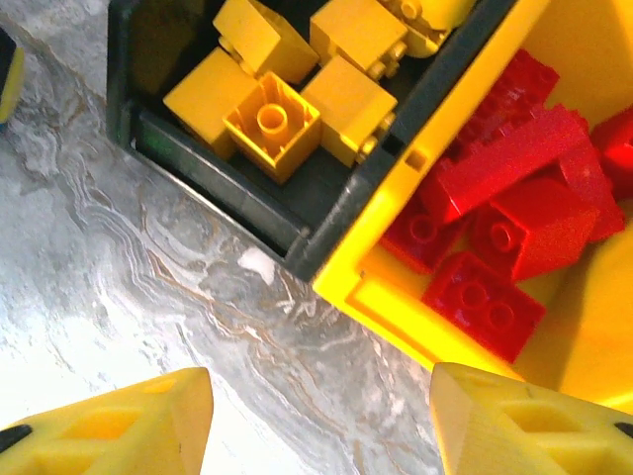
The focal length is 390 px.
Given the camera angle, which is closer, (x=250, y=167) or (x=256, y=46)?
(x=256, y=46)

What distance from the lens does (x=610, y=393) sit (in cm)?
14.1

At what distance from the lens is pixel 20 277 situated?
20.2 cm

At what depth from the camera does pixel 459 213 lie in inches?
6.16

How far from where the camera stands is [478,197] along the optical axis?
0.511ft

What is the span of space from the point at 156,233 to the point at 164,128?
62 millimetres

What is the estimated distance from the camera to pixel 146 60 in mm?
167

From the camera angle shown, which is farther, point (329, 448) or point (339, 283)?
point (329, 448)

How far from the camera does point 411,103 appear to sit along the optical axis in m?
0.139

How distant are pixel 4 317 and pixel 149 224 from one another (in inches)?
3.46

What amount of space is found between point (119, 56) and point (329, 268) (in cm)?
12.2

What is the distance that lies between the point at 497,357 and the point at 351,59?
0.154 meters

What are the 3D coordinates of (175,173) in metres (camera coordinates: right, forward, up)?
(-0.065, 0.177, 0.030)

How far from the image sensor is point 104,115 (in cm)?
21.5

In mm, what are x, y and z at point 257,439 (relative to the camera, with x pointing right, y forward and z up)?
(-31, 196, -103)

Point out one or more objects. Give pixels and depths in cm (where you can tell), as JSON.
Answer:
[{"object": "yellow bin", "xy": [396, 287]}, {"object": "black bin", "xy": [213, 163], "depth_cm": 16.7}]

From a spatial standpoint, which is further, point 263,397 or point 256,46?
point 263,397

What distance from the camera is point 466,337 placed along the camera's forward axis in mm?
164
